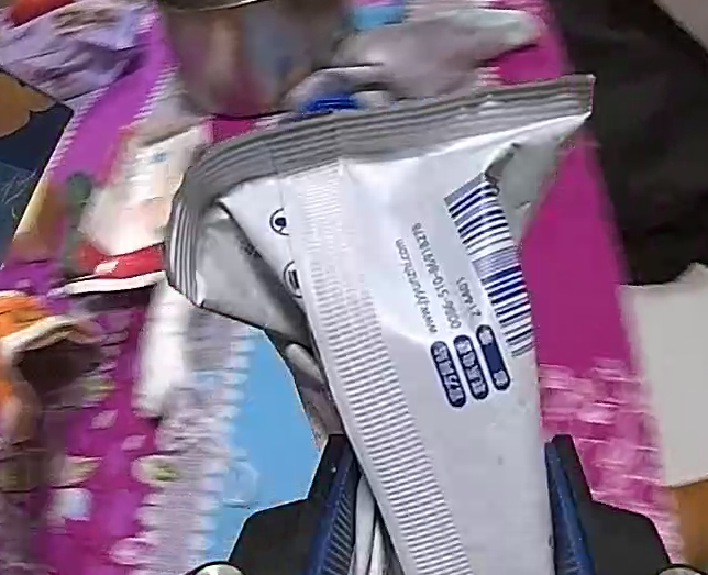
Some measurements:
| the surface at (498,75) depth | 44 centimetres. |
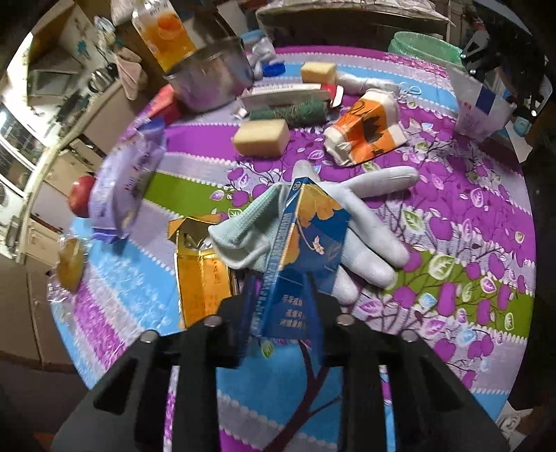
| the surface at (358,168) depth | 19 centimetres. |
